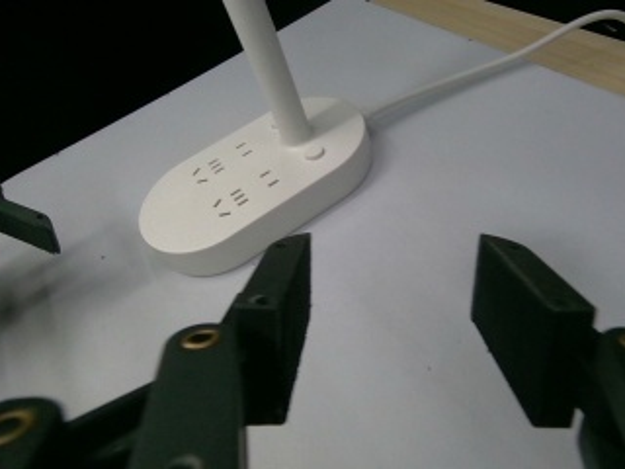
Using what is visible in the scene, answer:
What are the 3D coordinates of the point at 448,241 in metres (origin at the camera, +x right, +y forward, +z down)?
(0.085, 0.260, 0.004)

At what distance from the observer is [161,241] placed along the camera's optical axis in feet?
0.96

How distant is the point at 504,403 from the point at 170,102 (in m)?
0.43

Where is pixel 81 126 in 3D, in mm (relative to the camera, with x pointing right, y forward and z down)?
(-264, 510, -125)

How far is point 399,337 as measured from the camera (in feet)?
0.76

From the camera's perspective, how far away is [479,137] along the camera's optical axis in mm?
306

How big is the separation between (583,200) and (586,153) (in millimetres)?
42

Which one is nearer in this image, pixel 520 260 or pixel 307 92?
pixel 520 260

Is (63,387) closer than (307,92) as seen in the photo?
Yes

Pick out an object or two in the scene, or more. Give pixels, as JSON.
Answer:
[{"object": "cable", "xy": [512, 59]}]

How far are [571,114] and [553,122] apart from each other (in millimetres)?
15

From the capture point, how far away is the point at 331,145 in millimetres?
304

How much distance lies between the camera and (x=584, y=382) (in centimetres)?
6.7

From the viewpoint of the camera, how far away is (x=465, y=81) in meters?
0.35

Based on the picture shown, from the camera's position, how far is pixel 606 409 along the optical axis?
0.196 feet

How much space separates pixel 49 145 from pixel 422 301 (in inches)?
18.35

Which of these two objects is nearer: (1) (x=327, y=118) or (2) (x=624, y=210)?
(2) (x=624, y=210)

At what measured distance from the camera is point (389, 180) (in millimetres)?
307
